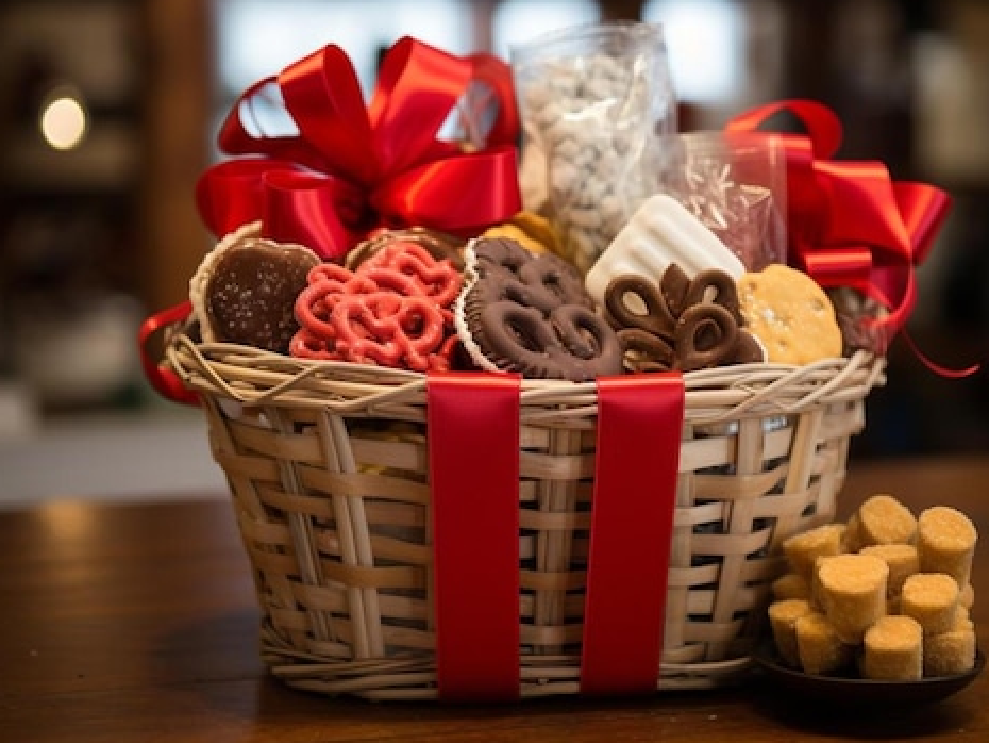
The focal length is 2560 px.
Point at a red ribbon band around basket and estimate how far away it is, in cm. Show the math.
Pixel: (477, 531)
Endpoints: (473, 373), (477, 697)
Span in the image = √((477 - 473)² + (697 - 373)²) = 324 px
Physical span ≈ 13.9 cm
Distance = focal length · physical span / span in the image = 2560 · 13.9 / 324 = 109.8 cm
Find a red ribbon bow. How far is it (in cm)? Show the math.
Pixel: (371, 150)
Endpoints: (200, 184), (515, 124)
Span in the image = √((515 - 200)² + (184 - 124)²) = 321 px
Physical span ≈ 15.5 cm
Distance = focal length · physical span / span in the image = 2560 · 15.5 / 321 = 123.6 cm
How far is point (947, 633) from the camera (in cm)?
110.0
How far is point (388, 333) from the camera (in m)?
1.12
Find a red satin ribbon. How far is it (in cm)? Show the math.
Pixel: (632, 531)
Endpoints: (615, 692), (645, 377)
Span in the image = √((645 - 615)² + (692 - 377)²) = 316 px
Physical span ≈ 13.7 cm
Distance = focal length · physical span / span in the image = 2560 · 13.7 / 316 = 111.0 cm
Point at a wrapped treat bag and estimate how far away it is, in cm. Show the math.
Pixel: (594, 126)
Endpoints: (583, 271), (600, 24)
Span in the image = √((600 - 583)² + (271 - 24)²) = 248 px
Physical span ≈ 12.1 cm
Distance = focal length · physical span / span in the image = 2560 · 12.1 / 248 = 124.9 cm
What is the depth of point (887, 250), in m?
1.26
